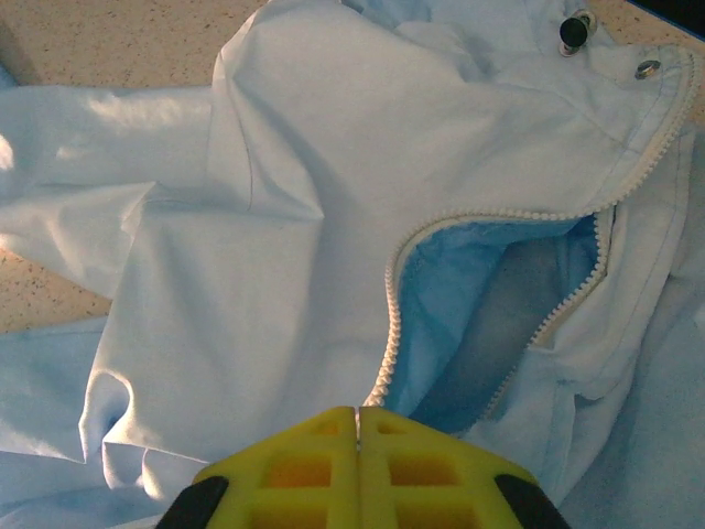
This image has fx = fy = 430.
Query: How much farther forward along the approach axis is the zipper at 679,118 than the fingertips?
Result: 104 millimetres
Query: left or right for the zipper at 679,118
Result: right
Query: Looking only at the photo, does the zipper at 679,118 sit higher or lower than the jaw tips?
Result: higher
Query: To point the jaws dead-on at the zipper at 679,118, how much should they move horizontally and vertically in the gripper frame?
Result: right: 123 millimetres, then up: 52 millimetres
